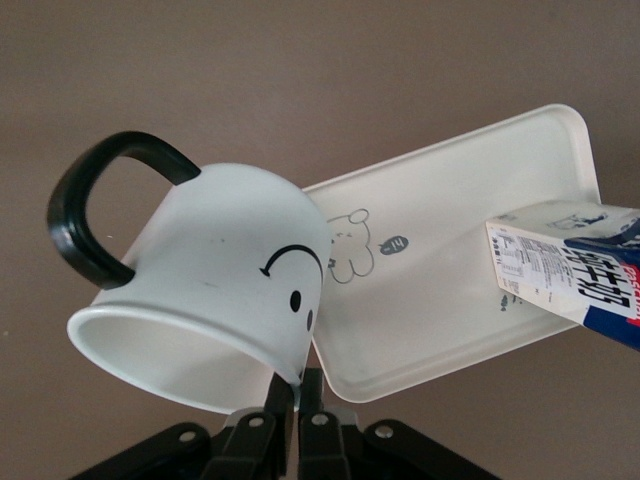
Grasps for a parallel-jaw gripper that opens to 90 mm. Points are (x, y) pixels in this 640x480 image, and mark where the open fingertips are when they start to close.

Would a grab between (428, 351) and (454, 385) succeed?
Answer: Yes

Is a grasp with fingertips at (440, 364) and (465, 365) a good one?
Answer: No

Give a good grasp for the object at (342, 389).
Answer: [[451, 353], [454, 377]]

